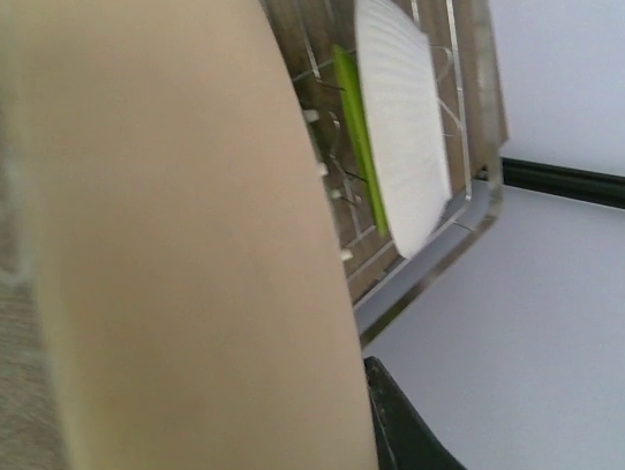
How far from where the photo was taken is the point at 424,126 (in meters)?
0.281

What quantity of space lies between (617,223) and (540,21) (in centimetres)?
25.7

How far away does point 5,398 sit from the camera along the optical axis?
30.5 centimetres

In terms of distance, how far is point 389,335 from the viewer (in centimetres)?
53.0

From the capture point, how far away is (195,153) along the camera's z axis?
78 millimetres

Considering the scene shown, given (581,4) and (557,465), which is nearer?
(557,465)

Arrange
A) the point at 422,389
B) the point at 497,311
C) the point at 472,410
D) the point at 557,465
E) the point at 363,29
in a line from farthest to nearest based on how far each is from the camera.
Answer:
the point at 497,311, the point at 422,389, the point at 472,410, the point at 557,465, the point at 363,29

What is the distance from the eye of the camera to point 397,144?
272 millimetres

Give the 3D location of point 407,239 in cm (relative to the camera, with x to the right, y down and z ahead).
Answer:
(6.6, 0.3, 31.2)

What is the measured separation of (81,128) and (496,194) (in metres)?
0.419

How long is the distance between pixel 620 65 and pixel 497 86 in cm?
14.6

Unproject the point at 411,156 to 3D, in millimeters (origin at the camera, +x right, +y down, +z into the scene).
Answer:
(61, -49, 279)

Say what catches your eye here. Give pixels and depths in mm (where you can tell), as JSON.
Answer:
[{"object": "rack", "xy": [437, 271], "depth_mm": 407}, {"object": "green plate", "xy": [351, 116]}, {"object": "white plate", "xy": [403, 116], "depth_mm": 271}]

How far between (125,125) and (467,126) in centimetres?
55.6

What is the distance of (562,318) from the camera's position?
47.0 cm

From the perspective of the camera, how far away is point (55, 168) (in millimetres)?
75

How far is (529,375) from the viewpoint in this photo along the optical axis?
1.435 feet

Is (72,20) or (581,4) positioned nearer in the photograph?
(72,20)
